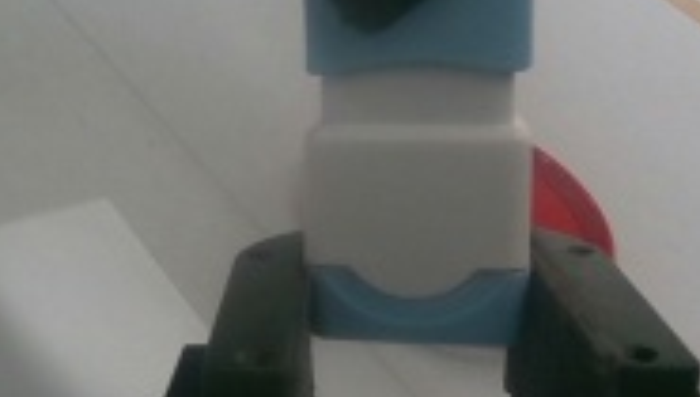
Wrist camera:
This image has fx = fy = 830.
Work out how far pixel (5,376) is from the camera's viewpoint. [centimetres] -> Approx. 14.7 cm.
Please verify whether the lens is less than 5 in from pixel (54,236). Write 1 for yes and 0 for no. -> 0
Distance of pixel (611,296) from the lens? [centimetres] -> Approx. 8.3 cm.
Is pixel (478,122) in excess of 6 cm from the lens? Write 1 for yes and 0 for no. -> 1
